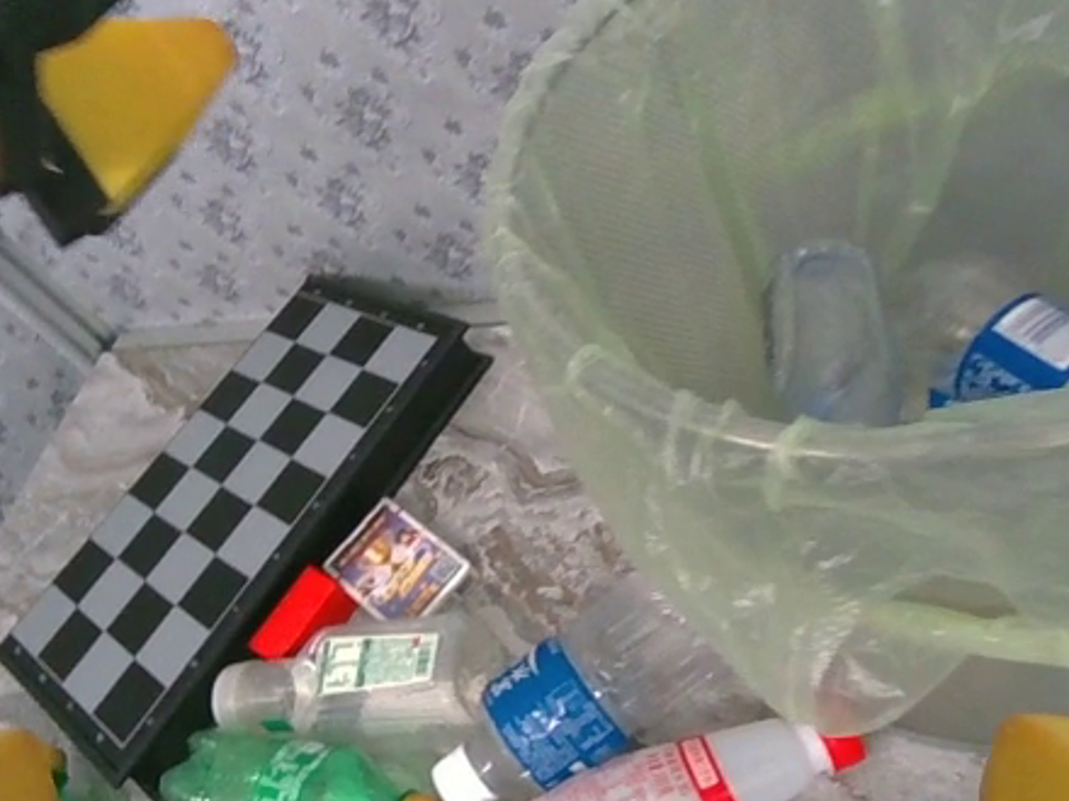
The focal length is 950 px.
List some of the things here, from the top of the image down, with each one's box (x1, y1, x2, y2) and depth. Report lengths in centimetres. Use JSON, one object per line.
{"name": "clear plastic bottle", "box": [765, 240, 906, 427], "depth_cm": 45.8}
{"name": "red box", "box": [248, 568, 360, 660], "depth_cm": 57.2}
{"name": "clear plastic bottle", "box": [211, 612, 505, 755], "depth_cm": 48.6}

